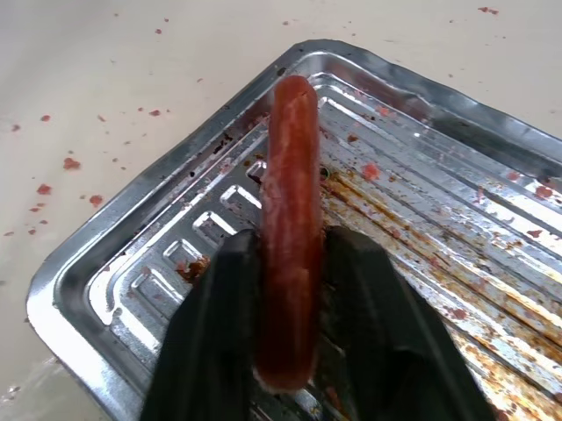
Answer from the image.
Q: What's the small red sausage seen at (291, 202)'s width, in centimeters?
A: 1.7
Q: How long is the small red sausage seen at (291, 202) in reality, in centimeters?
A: 9.1
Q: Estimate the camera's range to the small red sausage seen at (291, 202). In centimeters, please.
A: 9.0
